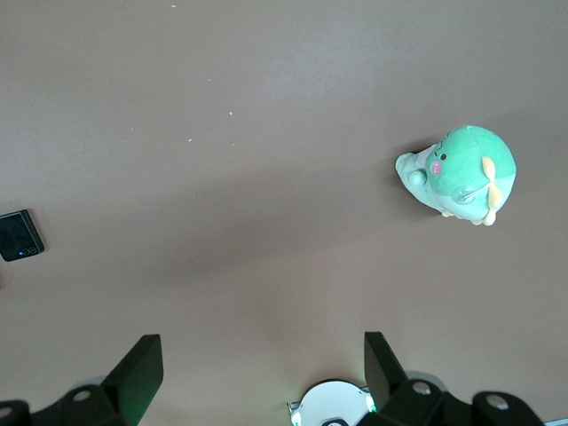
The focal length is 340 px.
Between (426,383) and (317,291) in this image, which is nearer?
(426,383)

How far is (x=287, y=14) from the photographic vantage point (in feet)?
1.729

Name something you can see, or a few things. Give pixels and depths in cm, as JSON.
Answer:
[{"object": "phone", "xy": [20, 235], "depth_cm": 61.0}]

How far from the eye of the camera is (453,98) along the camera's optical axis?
561 millimetres

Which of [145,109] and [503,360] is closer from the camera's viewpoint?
[145,109]

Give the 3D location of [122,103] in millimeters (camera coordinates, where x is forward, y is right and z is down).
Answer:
(563, -271, -183)

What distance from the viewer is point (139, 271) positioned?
0.647 metres

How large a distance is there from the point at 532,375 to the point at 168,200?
0.818 metres

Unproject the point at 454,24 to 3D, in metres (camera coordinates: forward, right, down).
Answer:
(0.530, 0.263, -0.296)

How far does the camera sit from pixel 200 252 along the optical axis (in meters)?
0.636

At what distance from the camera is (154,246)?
2.075 ft

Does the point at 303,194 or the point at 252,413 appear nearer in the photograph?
the point at 303,194

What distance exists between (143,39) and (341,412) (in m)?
0.742

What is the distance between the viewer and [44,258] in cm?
64.0

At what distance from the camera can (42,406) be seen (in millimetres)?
736

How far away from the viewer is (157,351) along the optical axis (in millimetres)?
147

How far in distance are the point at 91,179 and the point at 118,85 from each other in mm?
169

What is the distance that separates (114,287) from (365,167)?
522 millimetres
